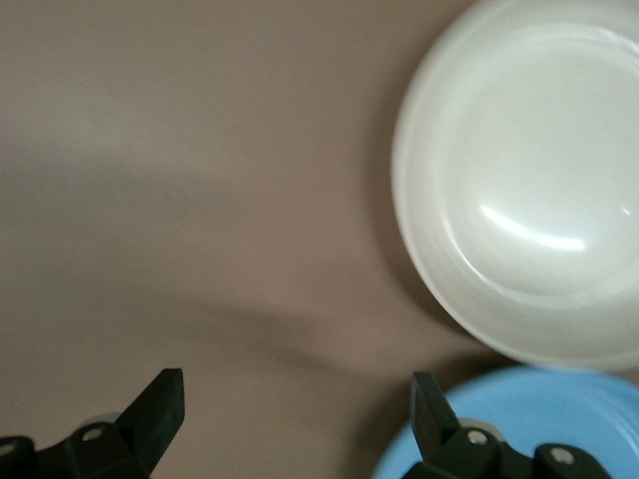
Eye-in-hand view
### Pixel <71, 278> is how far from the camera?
21.4 cm

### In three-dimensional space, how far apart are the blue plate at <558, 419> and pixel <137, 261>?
25.3 cm

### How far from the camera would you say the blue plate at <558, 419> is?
21.6 cm

